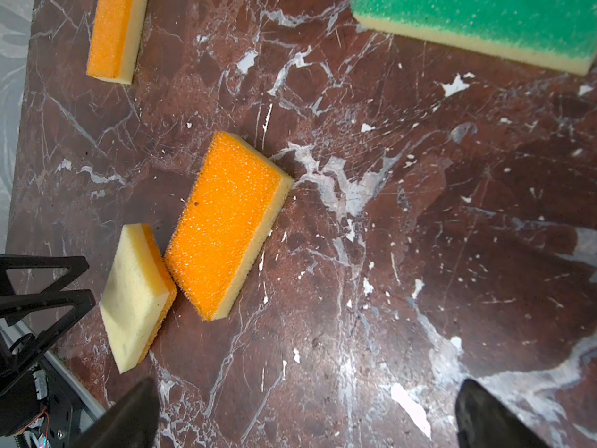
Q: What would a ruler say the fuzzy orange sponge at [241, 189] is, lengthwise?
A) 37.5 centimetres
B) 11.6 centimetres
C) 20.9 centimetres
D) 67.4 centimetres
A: B
